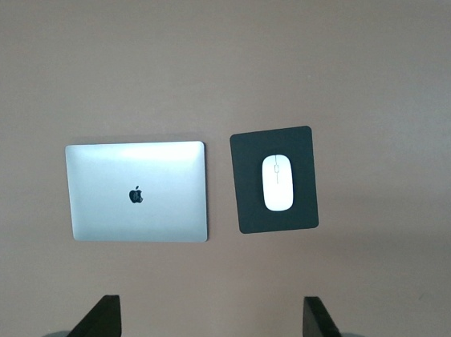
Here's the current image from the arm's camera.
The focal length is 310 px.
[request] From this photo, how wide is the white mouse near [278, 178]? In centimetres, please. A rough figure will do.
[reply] 6 cm
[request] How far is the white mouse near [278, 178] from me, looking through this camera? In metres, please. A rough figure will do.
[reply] 0.63 m
